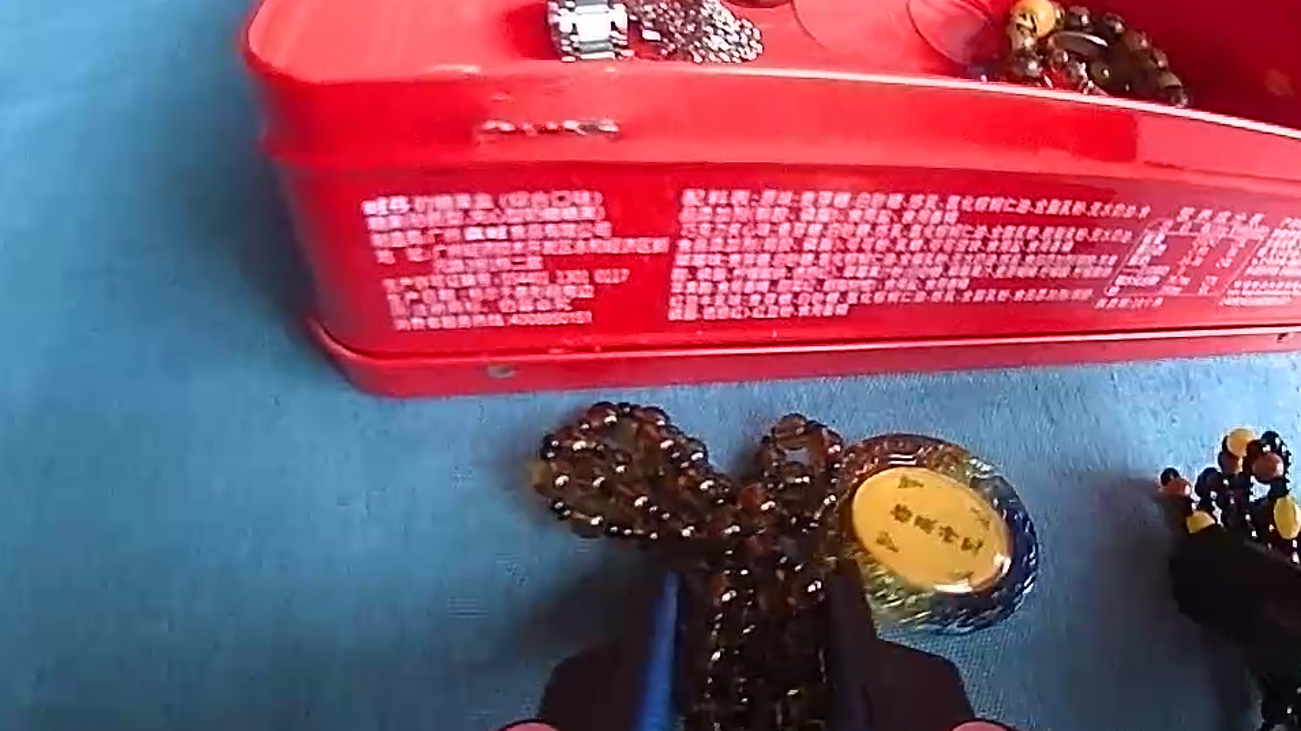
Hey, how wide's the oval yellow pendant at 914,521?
Roughly 3 cm.
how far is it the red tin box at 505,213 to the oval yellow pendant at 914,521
Roughly 8 cm.
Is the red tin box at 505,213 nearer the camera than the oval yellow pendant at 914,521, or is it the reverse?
The red tin box.
